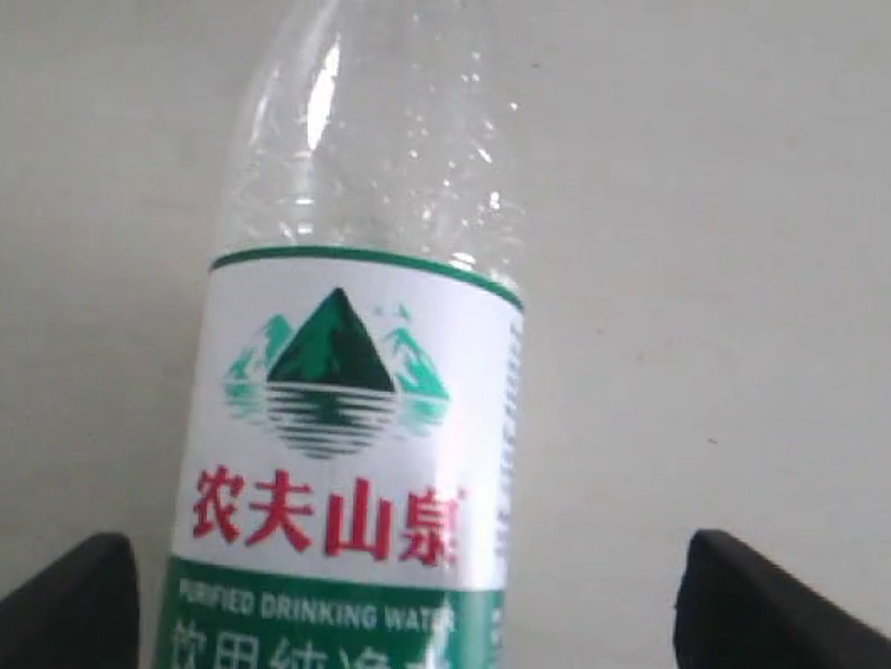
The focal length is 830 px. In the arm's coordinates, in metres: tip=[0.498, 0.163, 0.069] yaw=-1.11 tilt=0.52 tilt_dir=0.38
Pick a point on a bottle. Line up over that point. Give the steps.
Bottle: pixel (340, 538)
Spot straight below the gripper: (412, 583)
Error right in the image ≈ -0.011 m
Error up in the image ≈ 0.007 m
Image right, in the arm's axes = (cos(yaw), sin(yaw)) = (cos(-1.11), sin(-1.11)) = (0.445, -0.896)
Image up, in the arm's axes = (-sin(yaw), cos(yaw)) = (0.896, 0.445)
Move = error right × image right + error up × image up = -0.011 × (0.445, -0.896) + 0.007 × (0.896, 0.445) = (0.001, 0.013) m
New position = tip + move = (0.498, 0.163) + (0.001, 0.013) = (0.499, 0.176) m
Distance to move = √(0.001² + 0.013²) = 0.013 m
Lined up before moving (within 0.02 m)? 0.013 < 0.02, so yes
